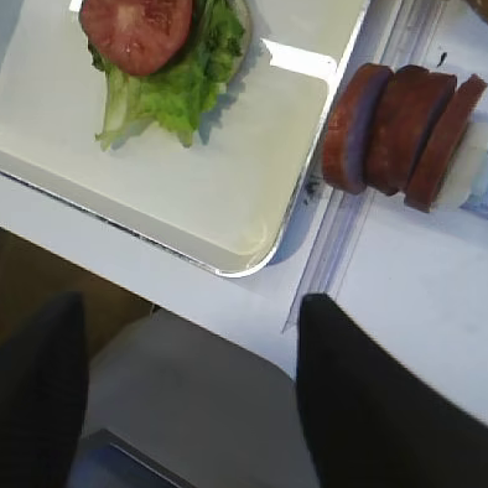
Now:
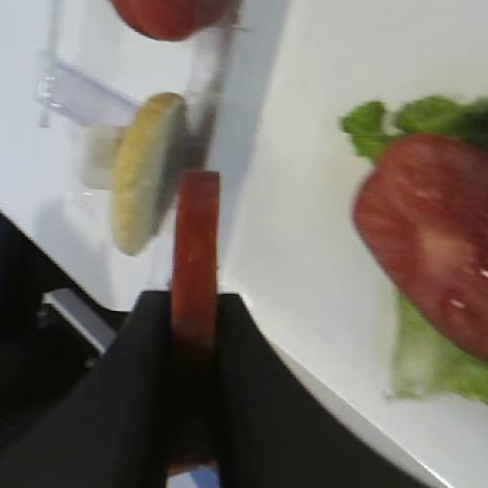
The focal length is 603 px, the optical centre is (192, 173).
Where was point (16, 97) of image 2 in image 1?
out of view
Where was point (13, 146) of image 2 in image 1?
out of view
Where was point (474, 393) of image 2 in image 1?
[146, 112]
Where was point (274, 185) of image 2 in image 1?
[31, 44]
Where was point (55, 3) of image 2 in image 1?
out of view
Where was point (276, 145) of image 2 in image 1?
[34, 15]
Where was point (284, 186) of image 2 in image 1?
[38, 43]
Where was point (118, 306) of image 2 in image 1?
out of view
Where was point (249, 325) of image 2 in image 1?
on the gripper
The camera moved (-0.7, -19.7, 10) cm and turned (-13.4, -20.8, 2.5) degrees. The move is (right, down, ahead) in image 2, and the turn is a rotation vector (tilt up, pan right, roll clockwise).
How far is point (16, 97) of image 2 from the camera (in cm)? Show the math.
In image 1: out of view, so can't triangulate
Depth ≈ 49.5 cm
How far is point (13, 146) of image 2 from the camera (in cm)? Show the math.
In image 1: out of view, so can't triangulate
Depth ≈ 50.9 cm
